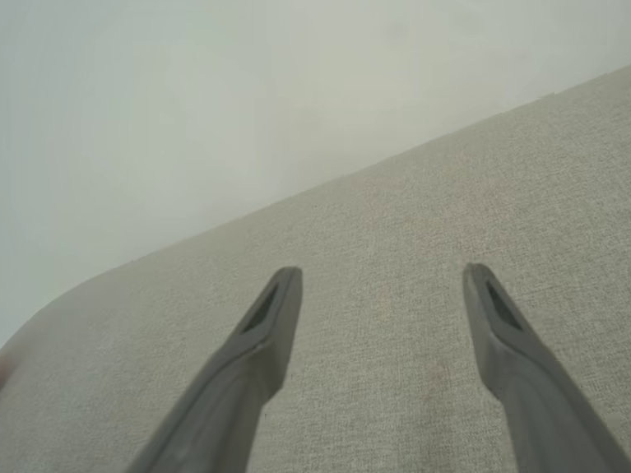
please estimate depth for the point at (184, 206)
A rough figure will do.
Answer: 28 in.
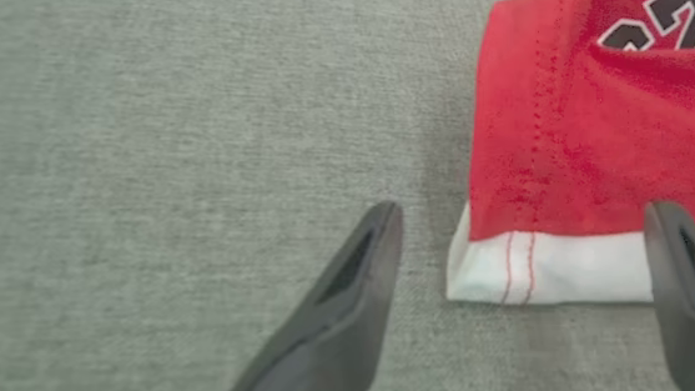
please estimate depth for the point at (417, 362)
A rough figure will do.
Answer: 5 in.
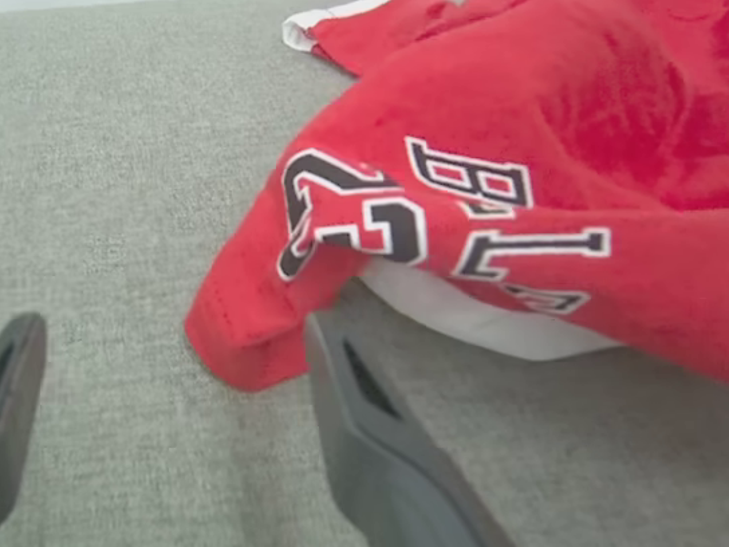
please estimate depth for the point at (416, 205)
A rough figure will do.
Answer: 5 in.
